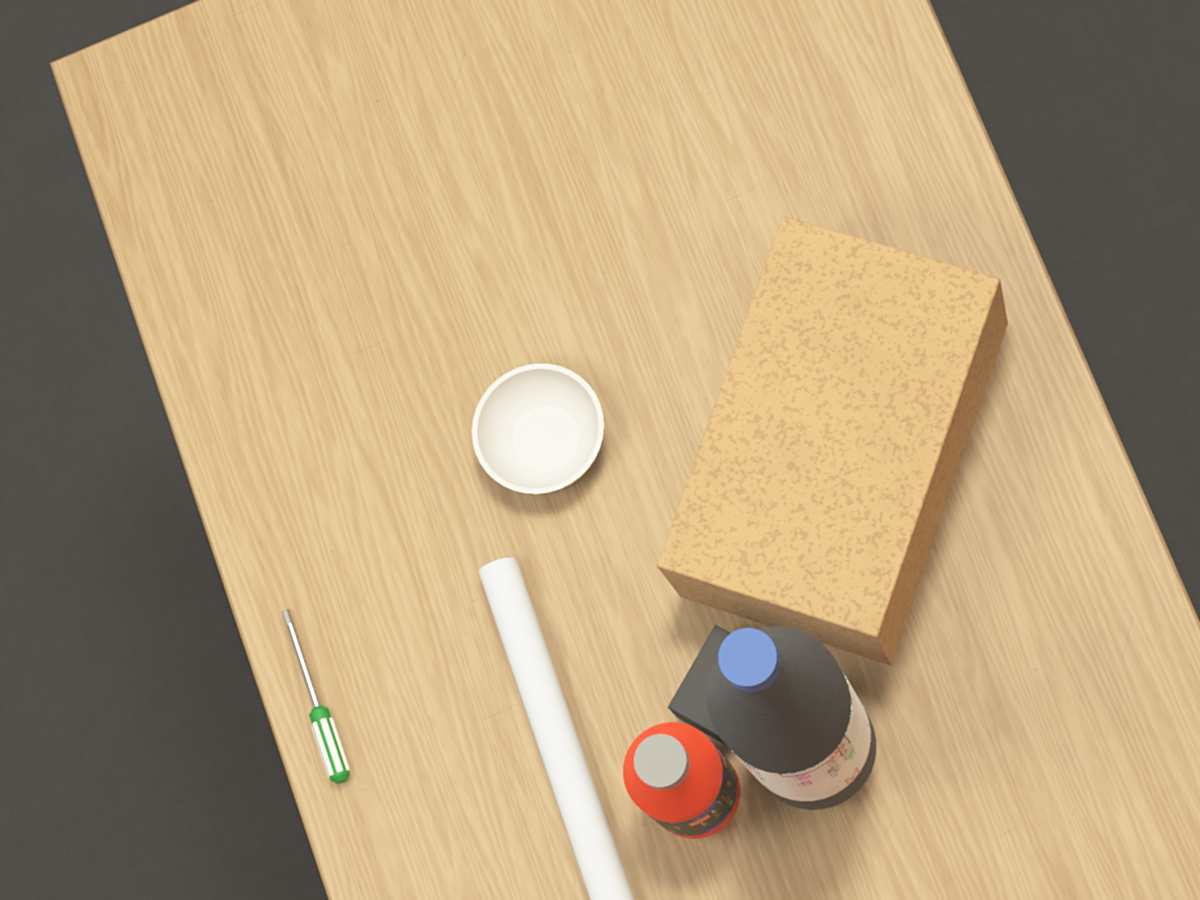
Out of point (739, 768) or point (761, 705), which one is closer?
point (761, 705)

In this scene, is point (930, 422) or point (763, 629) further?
point (930, 422)

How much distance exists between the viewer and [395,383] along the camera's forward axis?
195.2cm

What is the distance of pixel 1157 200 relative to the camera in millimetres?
2801

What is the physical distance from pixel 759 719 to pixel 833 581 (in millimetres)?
170

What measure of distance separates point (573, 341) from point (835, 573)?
0.263 m

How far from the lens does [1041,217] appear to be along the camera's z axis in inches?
110.89

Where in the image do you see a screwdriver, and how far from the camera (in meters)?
(320,716), 1.893 meters

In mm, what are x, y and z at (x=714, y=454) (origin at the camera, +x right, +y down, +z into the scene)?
(67, 3, 1806)

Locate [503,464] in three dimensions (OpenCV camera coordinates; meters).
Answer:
(-0.060, 0.009, 1.913)

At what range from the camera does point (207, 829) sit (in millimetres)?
2816

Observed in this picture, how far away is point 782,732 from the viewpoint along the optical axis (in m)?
1.636

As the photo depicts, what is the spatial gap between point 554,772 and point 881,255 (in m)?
0.366

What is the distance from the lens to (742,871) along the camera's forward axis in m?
1.836

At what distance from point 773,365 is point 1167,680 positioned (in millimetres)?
299

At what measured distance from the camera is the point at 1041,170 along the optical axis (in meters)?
2.828

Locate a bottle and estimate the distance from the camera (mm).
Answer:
[681, 780], 1734 mm

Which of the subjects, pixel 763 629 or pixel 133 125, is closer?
pixel 763 629

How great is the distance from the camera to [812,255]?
5.987 feet
